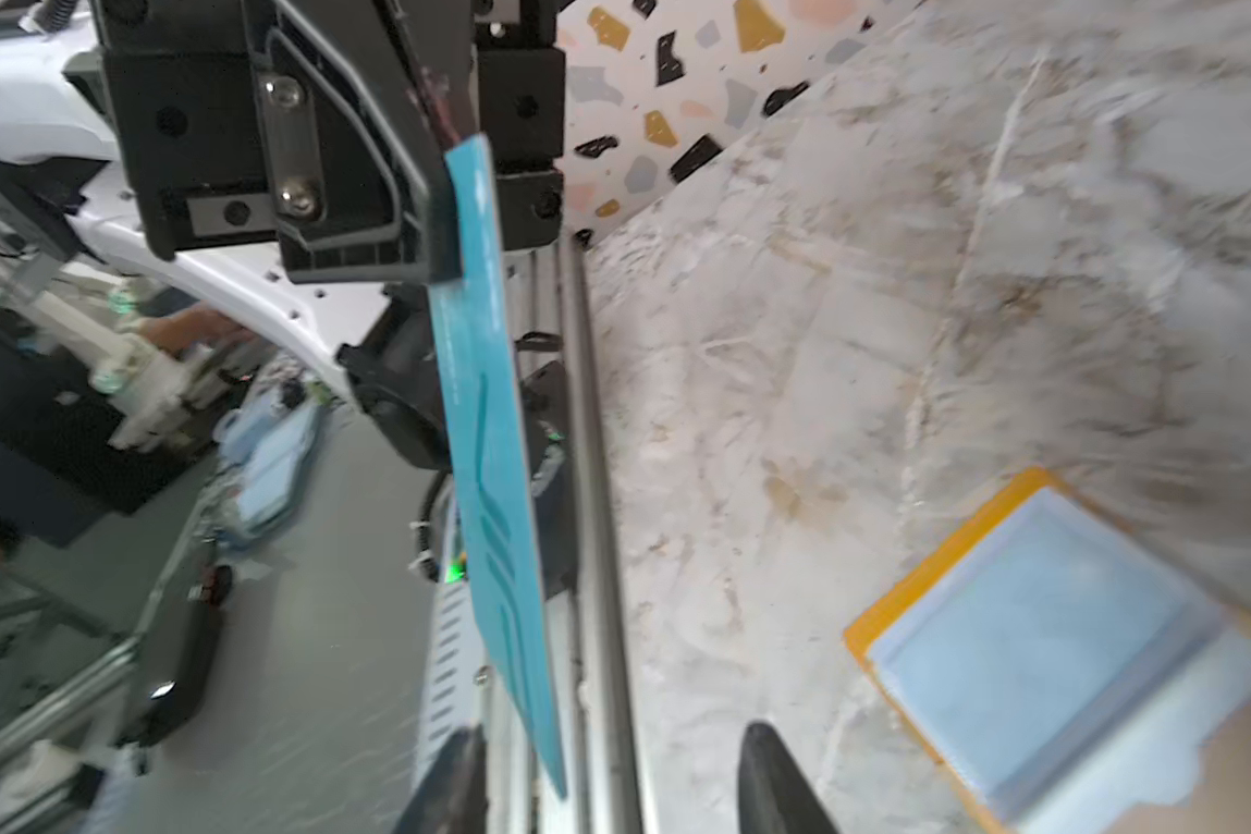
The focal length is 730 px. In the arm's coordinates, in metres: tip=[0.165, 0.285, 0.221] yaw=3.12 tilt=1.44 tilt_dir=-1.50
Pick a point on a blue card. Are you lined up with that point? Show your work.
Blue card: at (470, 327)
Going straight down, the gripper lands: below the image
Error right in the image ≈ -0.001 m
Error up in the image ≈ 0.049 m
Image right, in the arm's axes = (cos(yaw), sin(yaw)) = (cos(3.12), sin(3.12)) = (-1.000, 0.022)
Image up, in the arm's axes = (-sin(yaw), cos(yaw)) = (-0.022, -1.000)
Move = error right × image right + error up × image up = -0.001 × (-1.000, 0.022) + 0.049 × (-0.022, -1.000) = (0.000, -0.049) m
Goal = tip + move = (0.165, 0.285) + (0.000, -0.049) = (0.165, 0.236) m
Distance to move = √(0.000² + (-0.049)²) = 0.049 m
Lined up (within 0.02 m)? 0.049 ≥ 0.02, so no
